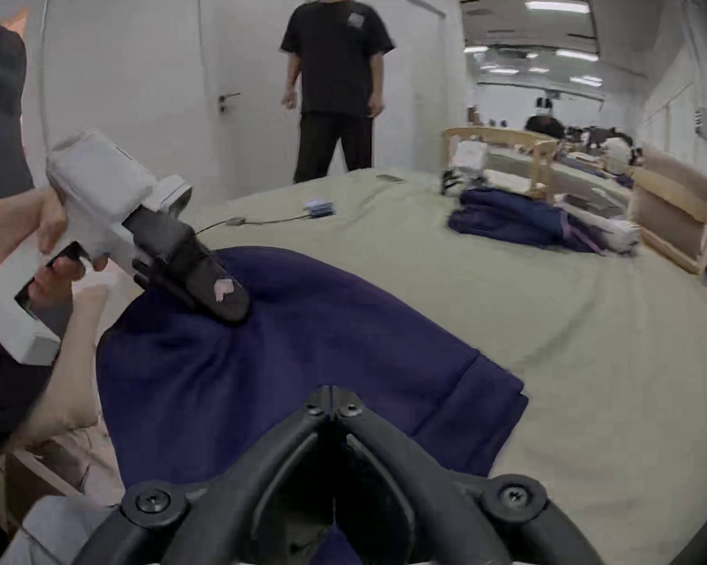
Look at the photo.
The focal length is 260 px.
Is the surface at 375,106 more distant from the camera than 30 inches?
yes
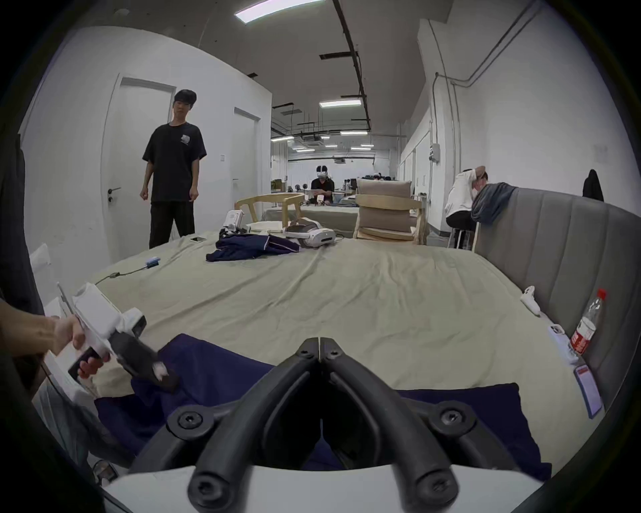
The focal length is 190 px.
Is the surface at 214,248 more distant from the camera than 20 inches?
yes
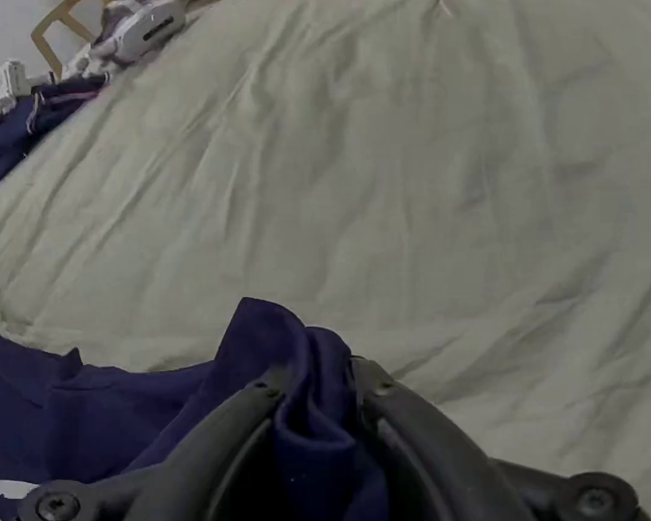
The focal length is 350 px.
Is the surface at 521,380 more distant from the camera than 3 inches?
yes
